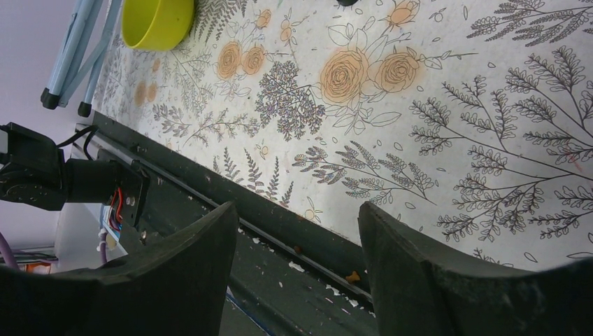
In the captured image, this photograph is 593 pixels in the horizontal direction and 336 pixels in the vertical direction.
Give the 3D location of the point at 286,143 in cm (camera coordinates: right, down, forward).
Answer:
(-1.1, -2.3, 24.9)

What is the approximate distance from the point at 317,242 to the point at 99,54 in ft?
1.764

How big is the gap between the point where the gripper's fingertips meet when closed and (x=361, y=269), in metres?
0.082

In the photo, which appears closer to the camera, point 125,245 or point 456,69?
point 456,69

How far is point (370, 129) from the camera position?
20.0cm

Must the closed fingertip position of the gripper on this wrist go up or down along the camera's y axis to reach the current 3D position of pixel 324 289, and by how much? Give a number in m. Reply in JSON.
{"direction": "down", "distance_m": 0.064}

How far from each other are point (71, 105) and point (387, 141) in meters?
0.723

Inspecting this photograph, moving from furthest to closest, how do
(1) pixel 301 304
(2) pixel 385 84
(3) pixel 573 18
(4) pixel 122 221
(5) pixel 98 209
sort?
(5) pixel 98 209, (4) pixel 122 221, (1) pixel 301 304, (2) pixel 385 84, (3) pixel 573 18

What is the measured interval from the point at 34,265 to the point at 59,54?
47.2 centimetres

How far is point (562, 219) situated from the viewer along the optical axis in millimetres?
135

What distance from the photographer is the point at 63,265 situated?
0.617 metres

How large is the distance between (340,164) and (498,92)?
0.331 ft

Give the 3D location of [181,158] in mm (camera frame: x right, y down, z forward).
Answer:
(-141, -15, 360)

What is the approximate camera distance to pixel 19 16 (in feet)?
1.822

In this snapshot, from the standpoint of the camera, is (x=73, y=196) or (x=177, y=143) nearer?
(x=177, y=143)

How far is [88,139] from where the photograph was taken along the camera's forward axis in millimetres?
563

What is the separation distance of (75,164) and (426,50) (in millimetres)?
447

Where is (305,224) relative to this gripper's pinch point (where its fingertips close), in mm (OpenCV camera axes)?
(5, 22, 82)

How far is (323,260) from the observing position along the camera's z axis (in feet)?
0.724

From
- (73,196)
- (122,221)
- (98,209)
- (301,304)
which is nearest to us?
(301,304)

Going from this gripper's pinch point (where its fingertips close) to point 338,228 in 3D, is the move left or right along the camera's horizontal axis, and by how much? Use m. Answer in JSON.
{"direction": "right", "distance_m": 0.028}

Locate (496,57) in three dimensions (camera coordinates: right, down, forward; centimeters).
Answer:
(10.4, -6.0, 15.7)

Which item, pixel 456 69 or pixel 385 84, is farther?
pixel 385 84

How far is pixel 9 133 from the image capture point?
0.352m

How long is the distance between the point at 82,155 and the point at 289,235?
56.6 centimetres

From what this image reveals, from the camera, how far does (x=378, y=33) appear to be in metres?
0.204

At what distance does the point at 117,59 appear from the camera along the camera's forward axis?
0.532m
